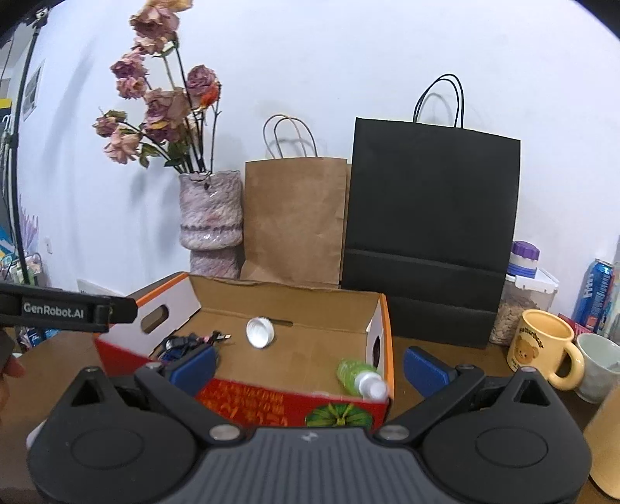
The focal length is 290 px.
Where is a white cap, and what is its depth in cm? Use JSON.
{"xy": [259, 329], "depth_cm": 39.6}
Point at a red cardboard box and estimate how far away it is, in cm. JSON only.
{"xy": [287, 382], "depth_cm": 33.5}
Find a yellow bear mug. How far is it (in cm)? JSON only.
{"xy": [543, 336], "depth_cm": 28.9}
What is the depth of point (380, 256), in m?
0.421
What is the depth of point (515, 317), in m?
0.378
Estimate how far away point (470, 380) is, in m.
0.077
